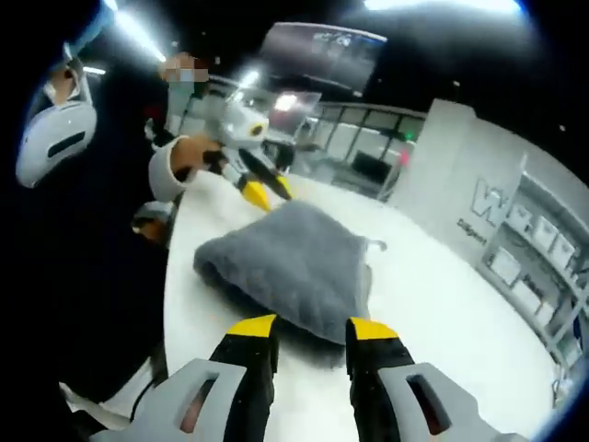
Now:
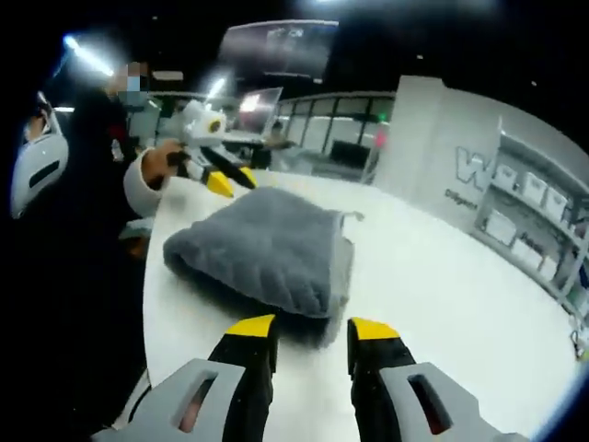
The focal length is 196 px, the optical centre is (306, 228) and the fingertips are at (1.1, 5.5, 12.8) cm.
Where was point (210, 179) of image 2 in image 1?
[246, 187]
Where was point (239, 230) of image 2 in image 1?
[274, 247]
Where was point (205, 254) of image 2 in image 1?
[243, 272]
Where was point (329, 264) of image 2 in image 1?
[354, 292]
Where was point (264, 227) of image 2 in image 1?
[298, 247]
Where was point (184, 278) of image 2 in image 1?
[213, 286]
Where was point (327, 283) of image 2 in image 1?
[353, 311]
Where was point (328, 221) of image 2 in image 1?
[355, 247]
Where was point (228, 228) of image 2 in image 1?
[264, 244]
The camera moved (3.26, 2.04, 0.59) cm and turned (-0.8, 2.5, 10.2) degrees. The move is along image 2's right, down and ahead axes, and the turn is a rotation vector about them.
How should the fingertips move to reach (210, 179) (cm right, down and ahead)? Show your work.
Same point in image 1: (246, 187)
Lens distortion: too large to triangulate
Depth by eye ≈ 26.6 cm
Right of the camera ≈ -14.7 cm
Down from the camera ≈ -7.6 cm
From the fingertips = (right, down, depth) - fingertips = (-14.7, -7.6, 26.6) - (1.1, 5.5, 12.8) = (-15.8, -13.1, 13.8) cm
Between the fingers? no
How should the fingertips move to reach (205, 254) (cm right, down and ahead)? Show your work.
Same point in image 1: (243, 272)
Lens distortion: too large to triangulate
Depth by eye ≈ 13.3 cm
Right of the camera ≈ -7.6 cm
Down from the camera ≈ 2.0 cm
From the fingertips = (right, down, depth) - fingertips = (-7.6, 2.0, 13.3) - (1.1, 5.5, 12.8) = (-8.7, -3.5, 0.5) cm
Between the fingers? no
